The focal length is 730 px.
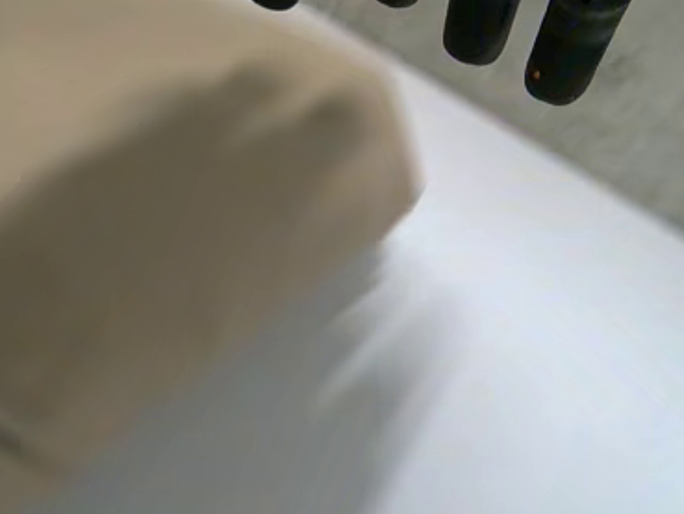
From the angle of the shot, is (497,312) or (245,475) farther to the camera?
(497,312)

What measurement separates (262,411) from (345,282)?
8.4cm

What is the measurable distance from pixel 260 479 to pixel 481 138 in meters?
0.376

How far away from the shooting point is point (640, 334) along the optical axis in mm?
366

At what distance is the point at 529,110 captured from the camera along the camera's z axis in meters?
0.564

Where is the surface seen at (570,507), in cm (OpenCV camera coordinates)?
(7.0, 7.8, 23.5)

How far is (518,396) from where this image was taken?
0.891 ft

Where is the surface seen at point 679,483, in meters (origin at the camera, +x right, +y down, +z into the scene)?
(0.119, 0.081, 0.275)

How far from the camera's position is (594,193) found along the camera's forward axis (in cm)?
53.1

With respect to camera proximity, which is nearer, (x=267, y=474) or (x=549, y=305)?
(x=267, y=474)

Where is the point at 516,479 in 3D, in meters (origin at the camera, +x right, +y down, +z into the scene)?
(0.053, 0.069, 0.233)

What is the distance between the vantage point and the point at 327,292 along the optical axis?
0.267 meters

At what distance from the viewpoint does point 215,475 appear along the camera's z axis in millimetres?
179

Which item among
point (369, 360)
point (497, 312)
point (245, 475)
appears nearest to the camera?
point (245, 475)

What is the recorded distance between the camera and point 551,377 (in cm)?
29.3

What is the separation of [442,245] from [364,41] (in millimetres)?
305

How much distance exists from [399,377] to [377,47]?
15.94 inches

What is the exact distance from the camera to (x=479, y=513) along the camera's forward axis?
0.213 metres

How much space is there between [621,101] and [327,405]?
0.404 metres

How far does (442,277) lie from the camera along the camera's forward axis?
0.319m

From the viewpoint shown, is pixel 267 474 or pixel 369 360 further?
pixel 369 360

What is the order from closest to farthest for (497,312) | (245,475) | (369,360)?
(245,475), (369,360), (497,312)
